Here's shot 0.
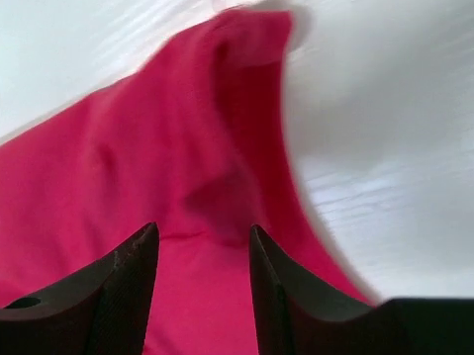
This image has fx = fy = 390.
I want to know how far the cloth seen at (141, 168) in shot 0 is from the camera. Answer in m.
Around 0.189 m.
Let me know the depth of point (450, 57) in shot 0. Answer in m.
Depth: 0.137 m.
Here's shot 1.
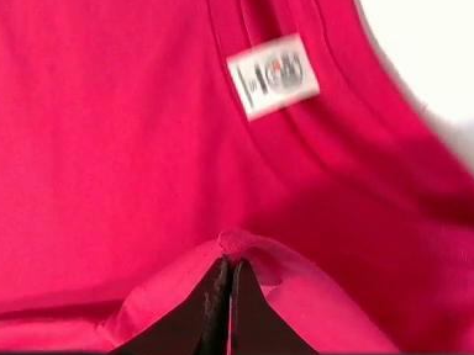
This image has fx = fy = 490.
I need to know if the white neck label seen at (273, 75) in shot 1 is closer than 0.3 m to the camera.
yes
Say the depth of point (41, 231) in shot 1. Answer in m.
I'd estimate 0.325 m.
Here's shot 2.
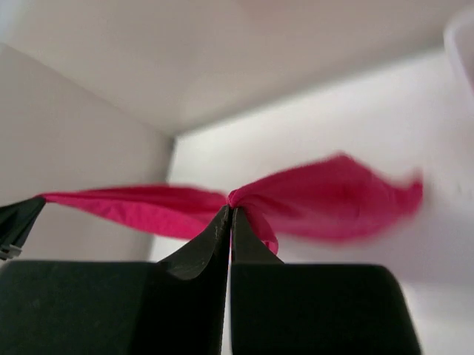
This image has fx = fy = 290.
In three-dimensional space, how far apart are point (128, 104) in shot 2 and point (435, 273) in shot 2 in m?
approx 0.914 m
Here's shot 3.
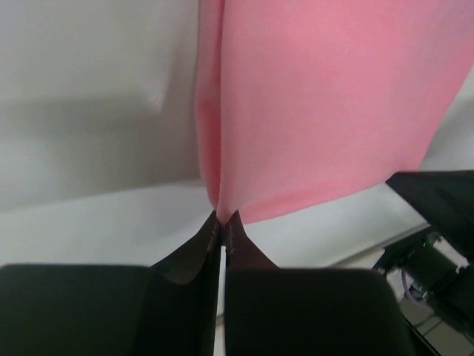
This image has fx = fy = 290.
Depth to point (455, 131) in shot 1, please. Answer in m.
Point (455, 131) in shot 1 sits about 0.194 m away.
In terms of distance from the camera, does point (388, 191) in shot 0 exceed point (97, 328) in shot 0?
yes
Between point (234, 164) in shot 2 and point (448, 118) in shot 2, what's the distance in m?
0.486 m or so.
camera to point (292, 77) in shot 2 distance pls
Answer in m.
Point (292, 77) in shot 2 sits about 0.744 m away.
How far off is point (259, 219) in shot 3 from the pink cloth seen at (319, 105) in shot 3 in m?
0.079 m or so.
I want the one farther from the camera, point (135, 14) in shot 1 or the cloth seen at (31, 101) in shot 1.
The cloth seen at (31, 101) in shot 1 is further away.
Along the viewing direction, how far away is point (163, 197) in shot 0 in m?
0.192 m or so.
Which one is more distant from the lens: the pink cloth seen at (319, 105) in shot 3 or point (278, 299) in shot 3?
That would be the pink cloth seen at (319, 105) in shot 3.
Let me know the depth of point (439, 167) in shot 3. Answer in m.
About 0.326 m from the camera.
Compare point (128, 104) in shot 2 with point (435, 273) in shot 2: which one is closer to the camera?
Point (435, 273) in shot 2, I think.
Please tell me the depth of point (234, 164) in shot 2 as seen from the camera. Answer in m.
0.793 m or so.
